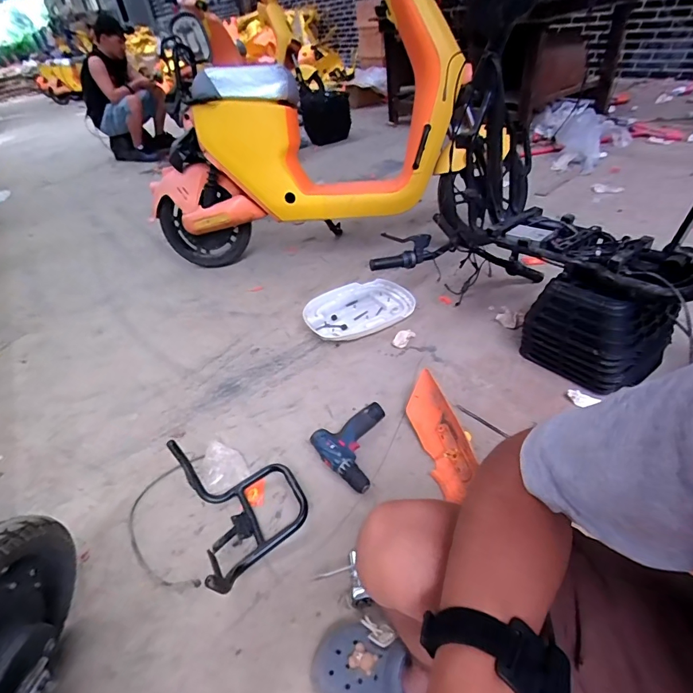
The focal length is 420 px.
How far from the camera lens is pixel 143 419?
1.140 m

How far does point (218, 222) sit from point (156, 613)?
1297 mm

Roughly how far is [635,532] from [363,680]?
516 mm

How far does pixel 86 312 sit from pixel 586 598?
5.799 feet

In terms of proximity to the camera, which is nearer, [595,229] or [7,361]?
[595,229]

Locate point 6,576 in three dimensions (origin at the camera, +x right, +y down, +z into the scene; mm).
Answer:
(-476, 323, 584)

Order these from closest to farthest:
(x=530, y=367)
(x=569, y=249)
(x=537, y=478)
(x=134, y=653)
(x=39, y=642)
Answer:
(x=537, y=478) < (x=39, y=642) < (x=134, y=653) < (x=569, y=249) < (x=530, y=367)

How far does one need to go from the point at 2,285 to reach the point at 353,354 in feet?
5.500

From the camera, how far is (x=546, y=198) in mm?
2124

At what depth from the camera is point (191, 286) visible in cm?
164.6

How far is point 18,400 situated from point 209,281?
2.386 ft

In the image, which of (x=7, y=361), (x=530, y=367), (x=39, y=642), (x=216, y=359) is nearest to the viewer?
(x=39, y=642)

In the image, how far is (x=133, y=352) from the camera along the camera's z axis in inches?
53.81

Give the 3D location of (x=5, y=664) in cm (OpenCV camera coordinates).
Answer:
(-43.2, 40.3, 52.8)

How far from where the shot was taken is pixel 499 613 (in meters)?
0.265

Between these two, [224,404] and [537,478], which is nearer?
[537,478]

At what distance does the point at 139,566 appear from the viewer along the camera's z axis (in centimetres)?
81.8

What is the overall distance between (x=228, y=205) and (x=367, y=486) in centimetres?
121.3

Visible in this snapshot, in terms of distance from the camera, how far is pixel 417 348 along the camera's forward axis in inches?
48.95

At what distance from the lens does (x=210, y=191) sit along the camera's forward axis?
5.326ft

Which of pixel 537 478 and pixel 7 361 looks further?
pixel 7 361

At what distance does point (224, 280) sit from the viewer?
165.4 centimetres

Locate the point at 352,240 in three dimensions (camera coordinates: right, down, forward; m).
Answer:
(0.026, -0.463, 1.822)
